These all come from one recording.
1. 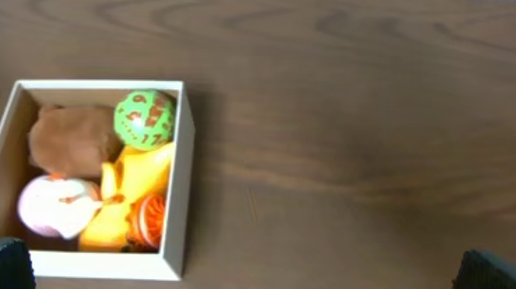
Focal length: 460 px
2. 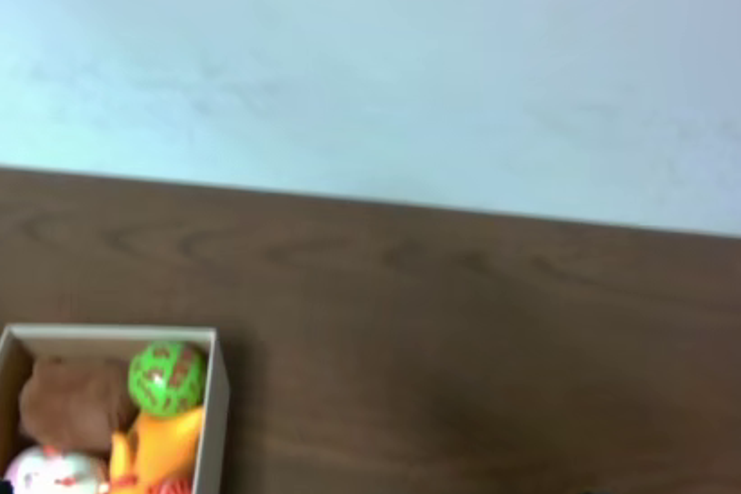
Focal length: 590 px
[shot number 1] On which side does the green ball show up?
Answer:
left
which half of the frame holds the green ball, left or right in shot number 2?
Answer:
left
